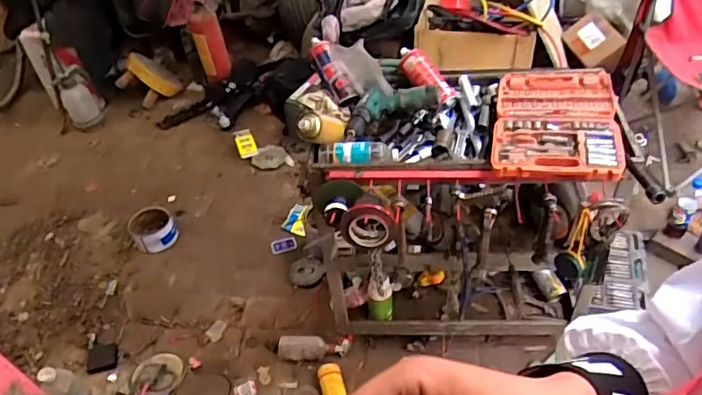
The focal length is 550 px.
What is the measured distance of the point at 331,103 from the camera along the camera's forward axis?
1297 millimetres

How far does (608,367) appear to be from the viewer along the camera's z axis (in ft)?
1.084

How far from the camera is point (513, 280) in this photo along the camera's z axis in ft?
5.335

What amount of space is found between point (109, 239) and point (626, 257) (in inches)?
70.35

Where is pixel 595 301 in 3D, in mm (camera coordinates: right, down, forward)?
(714, 302, 1579)

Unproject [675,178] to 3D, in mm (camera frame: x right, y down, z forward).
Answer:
(1179, -68, 1978)

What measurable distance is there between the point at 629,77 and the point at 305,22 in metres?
1.321

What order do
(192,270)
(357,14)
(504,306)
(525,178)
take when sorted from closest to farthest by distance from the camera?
(525,178) → (504,306) → (192,270) → (357,14)

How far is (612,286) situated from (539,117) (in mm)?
732

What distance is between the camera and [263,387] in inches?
64.13

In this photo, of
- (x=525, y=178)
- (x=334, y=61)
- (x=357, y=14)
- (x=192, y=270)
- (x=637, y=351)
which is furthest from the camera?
(x=357, y=14)

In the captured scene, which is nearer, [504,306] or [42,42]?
[504,306]

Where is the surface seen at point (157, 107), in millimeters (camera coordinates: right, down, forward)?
(-872, -404, 2568)

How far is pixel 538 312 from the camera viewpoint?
5.245ft

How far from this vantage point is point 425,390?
0.265 m

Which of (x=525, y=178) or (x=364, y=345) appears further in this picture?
(x=364, y=345)

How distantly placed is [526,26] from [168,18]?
1584mm

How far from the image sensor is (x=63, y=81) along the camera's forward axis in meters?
2.427

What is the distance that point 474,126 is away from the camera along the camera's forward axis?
1.273 m

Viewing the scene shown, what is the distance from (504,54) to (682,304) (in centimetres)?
207.4

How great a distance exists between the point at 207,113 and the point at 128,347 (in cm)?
112.8

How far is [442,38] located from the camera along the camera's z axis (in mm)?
2185
